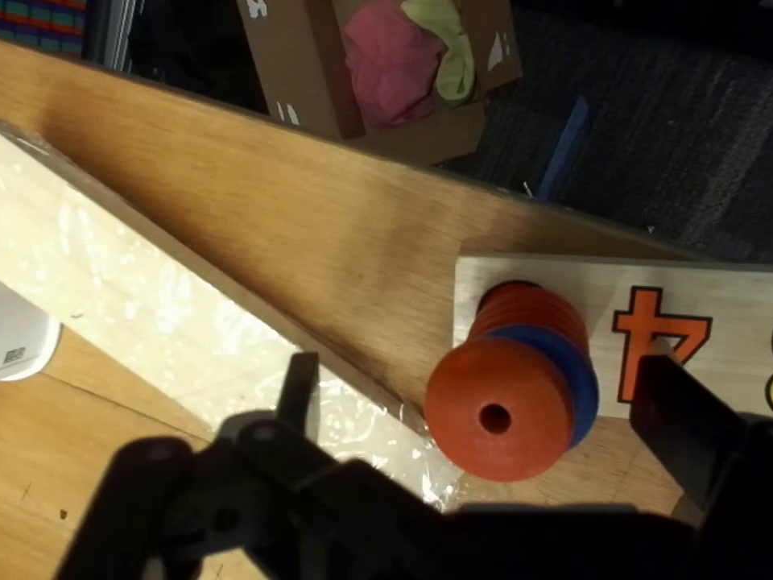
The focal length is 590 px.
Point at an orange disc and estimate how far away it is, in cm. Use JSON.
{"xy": [465, 419], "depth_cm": 14.6}
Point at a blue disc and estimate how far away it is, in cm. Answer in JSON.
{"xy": [584, 395], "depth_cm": 15.2}
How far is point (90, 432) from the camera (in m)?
0.283
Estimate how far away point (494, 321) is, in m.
0.172
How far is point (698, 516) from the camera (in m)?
0.200
